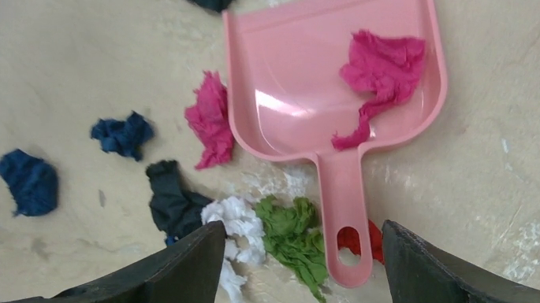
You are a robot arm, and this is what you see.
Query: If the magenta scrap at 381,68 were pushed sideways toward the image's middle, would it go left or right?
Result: left
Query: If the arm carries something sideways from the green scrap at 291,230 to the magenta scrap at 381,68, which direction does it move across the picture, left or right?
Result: right
